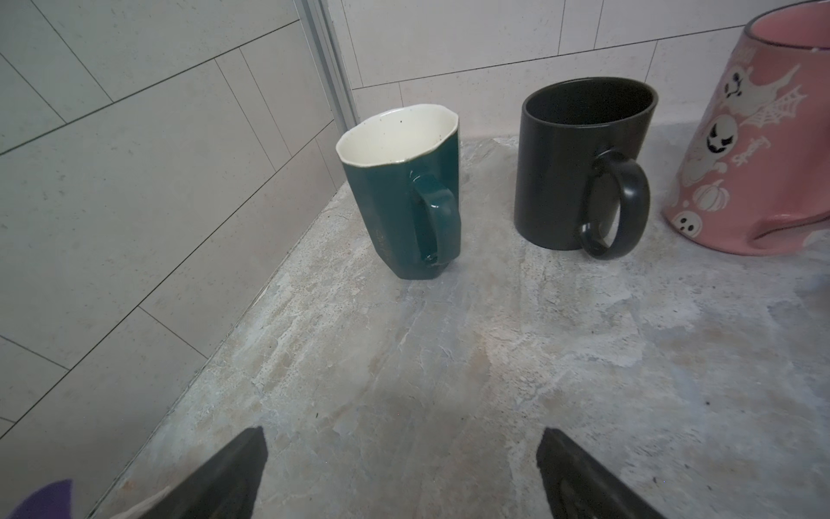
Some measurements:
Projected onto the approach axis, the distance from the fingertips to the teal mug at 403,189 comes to 4.8 in.
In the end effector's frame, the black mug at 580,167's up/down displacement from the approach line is 2.4 in up.
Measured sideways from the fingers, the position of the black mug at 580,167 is 4.8 in to the right.
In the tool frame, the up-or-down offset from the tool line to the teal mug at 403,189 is 2.1 in up.
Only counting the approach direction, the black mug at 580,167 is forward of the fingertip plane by 5.5 in.
